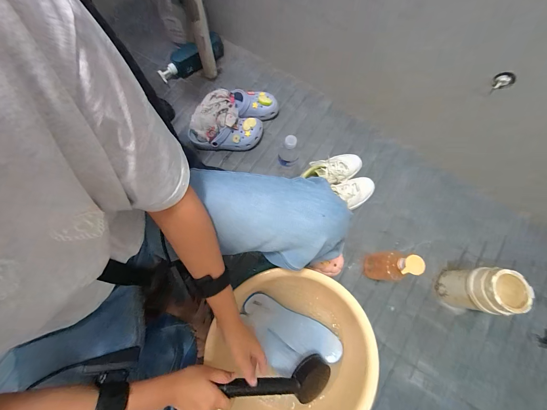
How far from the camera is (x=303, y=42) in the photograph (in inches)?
32.96

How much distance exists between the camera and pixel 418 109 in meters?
0.769

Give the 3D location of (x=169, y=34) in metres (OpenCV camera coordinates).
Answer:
(-0.371, -0.613, 0.859)

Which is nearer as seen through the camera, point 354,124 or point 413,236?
point 413,236

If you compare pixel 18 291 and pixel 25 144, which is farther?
pixel 18 291

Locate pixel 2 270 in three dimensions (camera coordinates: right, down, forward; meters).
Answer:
(-0.222, 0.054, 0.197)

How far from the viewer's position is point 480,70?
59.7 cm

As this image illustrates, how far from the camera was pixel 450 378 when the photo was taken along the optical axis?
685 mm

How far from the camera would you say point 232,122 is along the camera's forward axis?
76.2cm

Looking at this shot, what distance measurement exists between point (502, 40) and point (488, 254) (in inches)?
23.64

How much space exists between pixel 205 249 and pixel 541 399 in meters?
1.001

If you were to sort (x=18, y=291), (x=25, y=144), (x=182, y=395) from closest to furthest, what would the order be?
1. (x=25, y=144)
2. (x=18, y=291)
3. (x=182, y=395)

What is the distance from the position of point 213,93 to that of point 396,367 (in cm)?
98.6

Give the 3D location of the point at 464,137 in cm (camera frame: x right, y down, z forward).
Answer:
(59.8, -21.1, 74.9)

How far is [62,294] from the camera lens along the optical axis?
0.810ft

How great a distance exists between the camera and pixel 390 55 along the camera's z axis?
0.700 meters

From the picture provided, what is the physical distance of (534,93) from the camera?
59.3cm

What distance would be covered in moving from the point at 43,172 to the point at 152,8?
3.056 ft

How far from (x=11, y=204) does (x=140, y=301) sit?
0.316 meters

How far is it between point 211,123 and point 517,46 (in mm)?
773

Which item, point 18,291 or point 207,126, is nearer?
point 18,291

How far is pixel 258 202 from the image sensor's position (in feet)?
1.149

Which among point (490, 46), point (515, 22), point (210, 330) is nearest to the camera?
point (210, 330)
